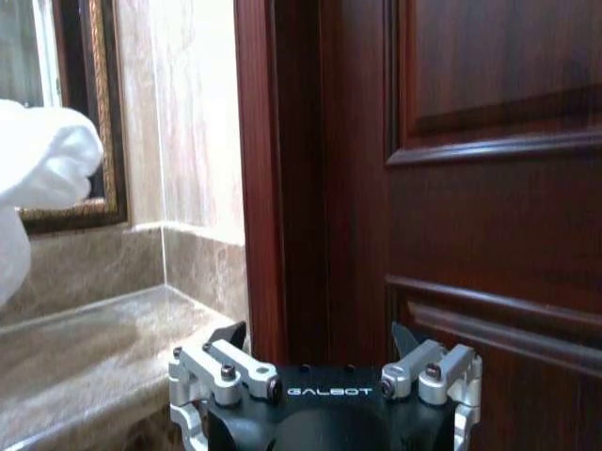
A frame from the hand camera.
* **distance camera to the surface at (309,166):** 52 centimeters
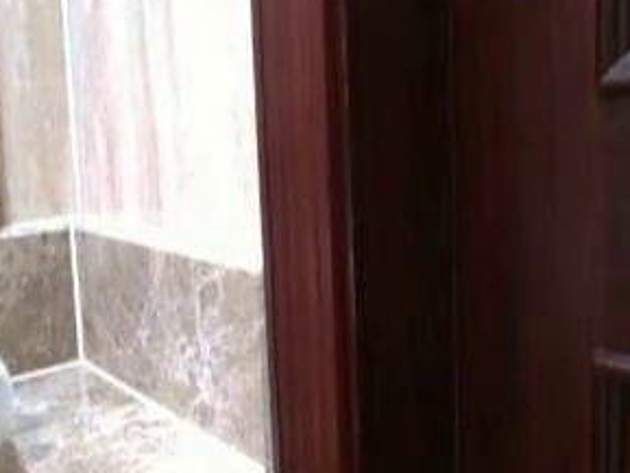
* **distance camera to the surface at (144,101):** 68 centimeters
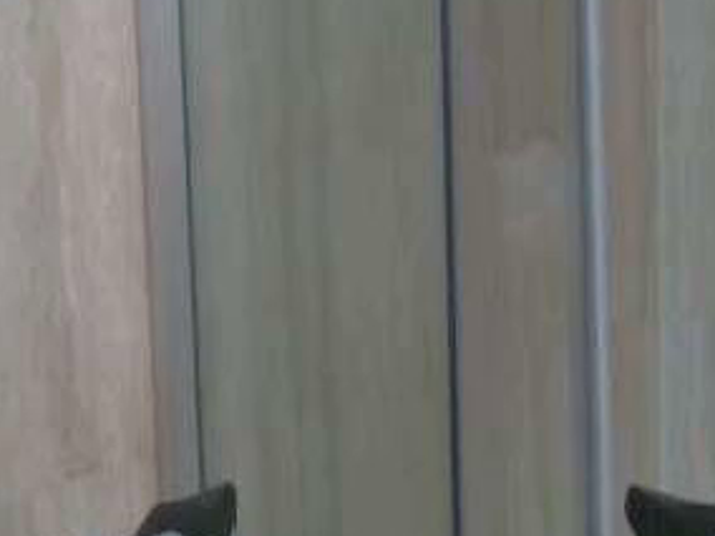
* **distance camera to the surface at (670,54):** 121 centimeters
